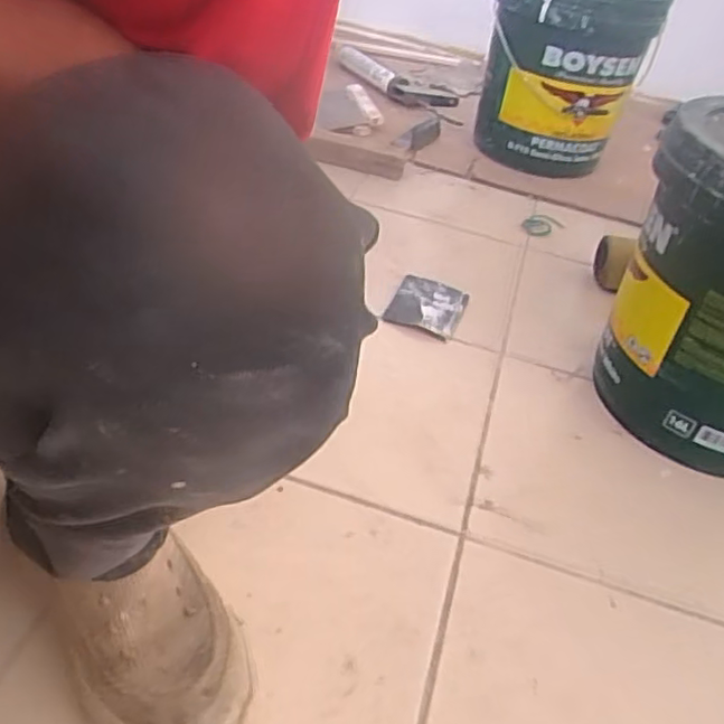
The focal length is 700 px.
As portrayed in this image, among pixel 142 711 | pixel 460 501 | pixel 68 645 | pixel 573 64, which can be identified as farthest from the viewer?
pixel 573 64

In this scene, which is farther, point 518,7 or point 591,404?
point 518,7

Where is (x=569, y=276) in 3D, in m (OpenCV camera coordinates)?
(0.385, -0.159, 1.303)

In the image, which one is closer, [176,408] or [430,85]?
[176,408]

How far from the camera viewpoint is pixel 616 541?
0.808 metres

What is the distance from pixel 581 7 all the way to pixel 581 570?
1084 mm

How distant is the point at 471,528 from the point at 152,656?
0.329 metres

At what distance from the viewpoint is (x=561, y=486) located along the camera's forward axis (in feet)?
2.841

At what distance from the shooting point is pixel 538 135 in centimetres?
147.2

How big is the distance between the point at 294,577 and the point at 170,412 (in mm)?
485

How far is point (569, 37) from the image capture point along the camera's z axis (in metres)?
1.338

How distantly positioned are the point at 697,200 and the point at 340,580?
0.517 metres

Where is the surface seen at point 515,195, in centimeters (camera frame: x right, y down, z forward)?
(31.0, -33.7, 140.9)

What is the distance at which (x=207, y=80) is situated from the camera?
17.1cm

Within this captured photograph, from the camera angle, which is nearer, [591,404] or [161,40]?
[161,40]

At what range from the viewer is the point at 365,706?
21.00 inches

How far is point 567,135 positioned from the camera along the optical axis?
1502 millimetres

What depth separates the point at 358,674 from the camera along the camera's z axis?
55.2cm

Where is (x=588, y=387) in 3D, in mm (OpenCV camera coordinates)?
(297, 34, 925)

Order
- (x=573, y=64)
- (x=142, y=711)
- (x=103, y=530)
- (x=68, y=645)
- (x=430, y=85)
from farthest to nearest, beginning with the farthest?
1. (x=430, y=85)
2. (x=573, y=64)
3. (x=68, y=645)
4. (x=142, y=711)
5. (x=103, y=530)

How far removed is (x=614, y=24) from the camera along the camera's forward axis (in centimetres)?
134.2

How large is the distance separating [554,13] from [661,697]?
47.27 inches

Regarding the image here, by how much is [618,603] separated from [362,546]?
0.233 m
